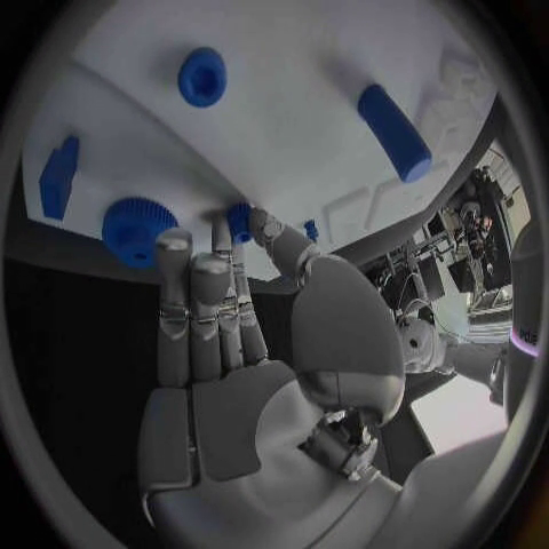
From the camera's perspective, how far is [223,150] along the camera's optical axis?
0.064 metres

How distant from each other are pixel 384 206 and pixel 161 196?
0.796 feet

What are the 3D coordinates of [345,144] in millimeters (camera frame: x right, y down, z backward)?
(48, -65, -77)

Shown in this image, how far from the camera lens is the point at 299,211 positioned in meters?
0.144

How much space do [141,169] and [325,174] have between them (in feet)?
0.400

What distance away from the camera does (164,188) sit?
3.06 inches

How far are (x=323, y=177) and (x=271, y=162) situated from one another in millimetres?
48

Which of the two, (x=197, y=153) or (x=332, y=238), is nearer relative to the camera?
(x=197, y=153)

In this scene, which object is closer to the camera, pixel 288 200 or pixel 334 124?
pixel 334 124

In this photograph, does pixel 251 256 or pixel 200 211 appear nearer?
pixel 200 211

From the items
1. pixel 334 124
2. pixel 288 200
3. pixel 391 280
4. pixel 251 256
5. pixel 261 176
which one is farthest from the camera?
pixel 391 280

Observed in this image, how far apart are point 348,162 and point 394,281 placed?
151.9cm

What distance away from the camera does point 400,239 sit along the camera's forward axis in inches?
16.34

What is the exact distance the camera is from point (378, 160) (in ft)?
0.311

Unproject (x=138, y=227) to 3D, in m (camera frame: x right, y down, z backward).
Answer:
(-0.087, -0.025, -0.078)

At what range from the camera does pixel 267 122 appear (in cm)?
5.8

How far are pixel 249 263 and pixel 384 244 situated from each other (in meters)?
0.439

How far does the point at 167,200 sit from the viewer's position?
87mm

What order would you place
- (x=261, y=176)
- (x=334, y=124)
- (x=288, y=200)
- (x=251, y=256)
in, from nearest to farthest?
(x=334, y=124)
(x=261, y=176)
(x=288, y=200)
(x=251, y=256)

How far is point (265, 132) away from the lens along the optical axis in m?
0.062

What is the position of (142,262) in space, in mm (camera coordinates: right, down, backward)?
(-100, -7, -96)

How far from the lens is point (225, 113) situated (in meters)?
0.049
